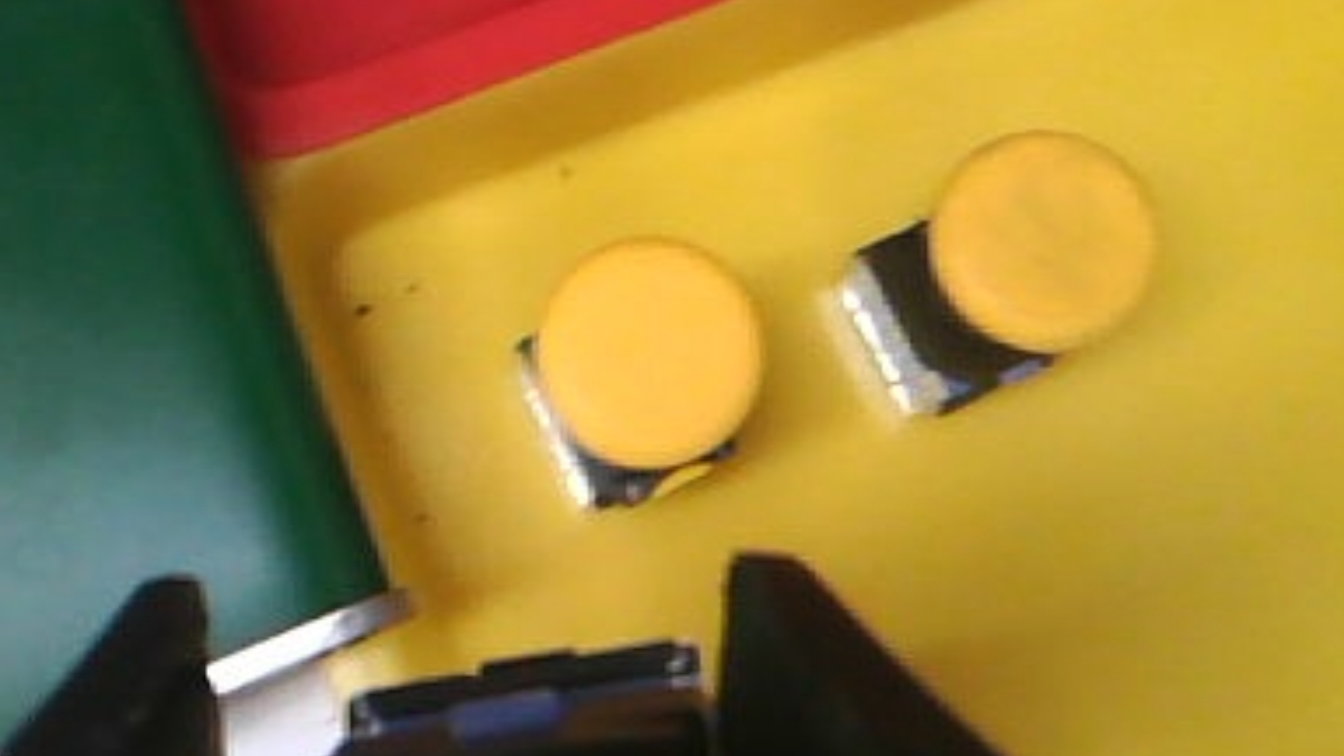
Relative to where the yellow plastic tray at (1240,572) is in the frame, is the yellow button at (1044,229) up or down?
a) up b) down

a) up

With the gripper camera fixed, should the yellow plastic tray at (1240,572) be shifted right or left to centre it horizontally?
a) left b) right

a) left

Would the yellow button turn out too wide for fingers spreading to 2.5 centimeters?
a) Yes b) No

a) Yes

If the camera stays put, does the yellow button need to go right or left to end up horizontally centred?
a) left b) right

a) left

